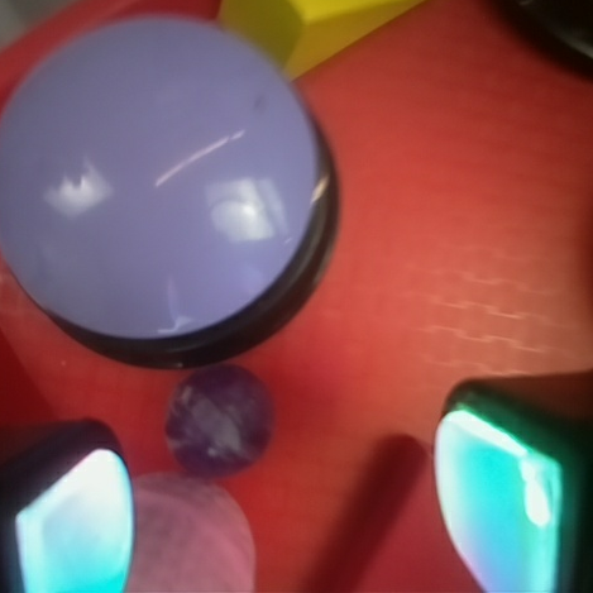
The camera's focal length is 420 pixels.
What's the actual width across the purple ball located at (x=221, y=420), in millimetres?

23 millimeters.

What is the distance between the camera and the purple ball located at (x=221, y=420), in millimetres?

87 millimeters.

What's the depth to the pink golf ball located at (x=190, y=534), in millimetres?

82 millimeters.

